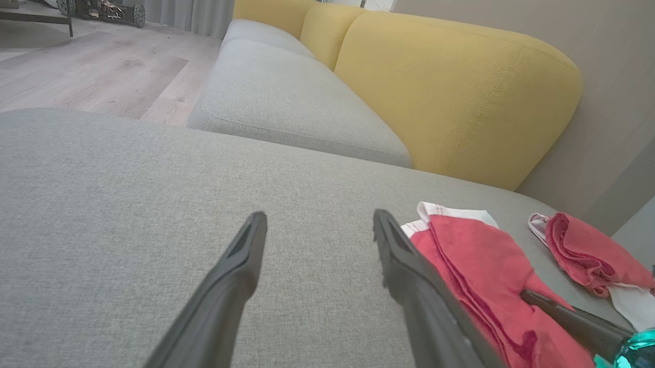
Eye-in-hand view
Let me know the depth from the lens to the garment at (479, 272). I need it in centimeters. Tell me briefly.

I'd say 21.6 centimeters.

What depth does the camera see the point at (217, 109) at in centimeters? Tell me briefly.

About 57.4 centimeters.

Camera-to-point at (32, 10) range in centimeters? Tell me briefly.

It's about 196.2 centimeters away.

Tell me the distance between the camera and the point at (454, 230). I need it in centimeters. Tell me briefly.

I'd estimate 23.5 centimeters.

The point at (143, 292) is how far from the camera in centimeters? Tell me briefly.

17.0 centimeters.

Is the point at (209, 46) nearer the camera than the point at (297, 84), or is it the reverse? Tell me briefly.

The nearer one is the point at (297, 84).

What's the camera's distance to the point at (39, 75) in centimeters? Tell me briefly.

About 115.2 centimeters from the camera.

